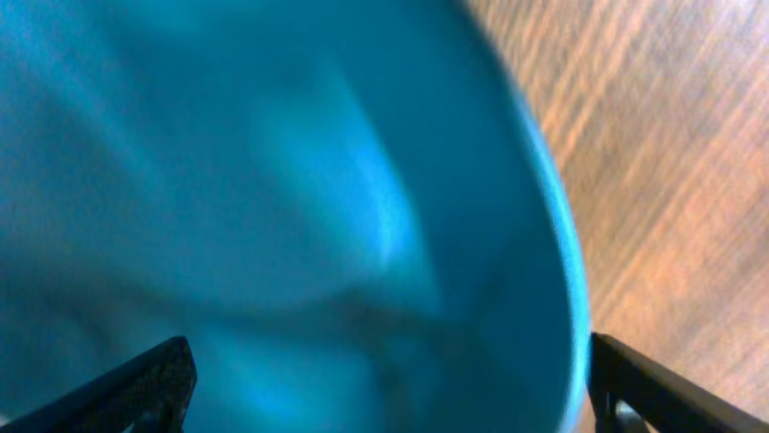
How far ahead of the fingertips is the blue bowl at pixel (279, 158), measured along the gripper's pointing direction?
29 mm
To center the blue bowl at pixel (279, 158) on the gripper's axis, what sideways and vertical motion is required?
27 mm left, 42 mm up
